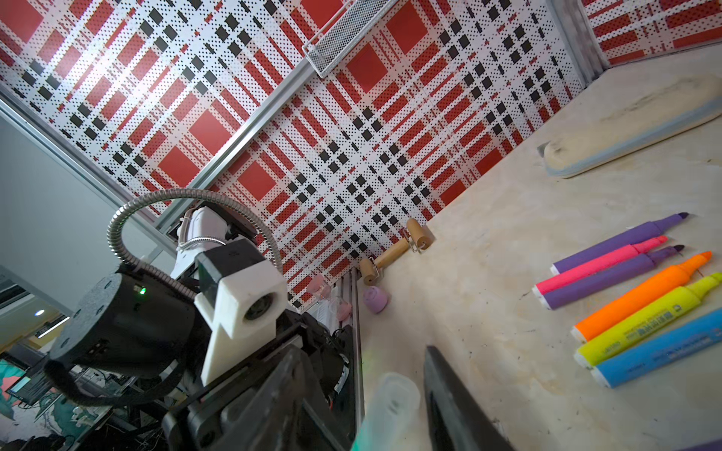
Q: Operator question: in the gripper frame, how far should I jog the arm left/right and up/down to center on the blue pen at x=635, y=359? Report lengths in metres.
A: 0.210m right, 0.089m down
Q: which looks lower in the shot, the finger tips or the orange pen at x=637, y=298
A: the finger tips
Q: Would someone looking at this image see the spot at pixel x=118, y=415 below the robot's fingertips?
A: yes
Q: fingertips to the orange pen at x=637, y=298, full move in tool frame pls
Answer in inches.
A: 9.4in right, 2.6in down, 4.3in forward
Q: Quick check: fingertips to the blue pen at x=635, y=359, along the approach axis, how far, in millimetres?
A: 70mm
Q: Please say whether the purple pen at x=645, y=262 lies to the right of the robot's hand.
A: yes
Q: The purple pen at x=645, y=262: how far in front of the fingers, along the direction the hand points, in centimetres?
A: 13.6cm
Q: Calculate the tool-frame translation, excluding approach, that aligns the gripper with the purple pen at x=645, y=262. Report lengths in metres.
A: 0.263m right, 0.050m down
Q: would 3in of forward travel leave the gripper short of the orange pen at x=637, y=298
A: yes
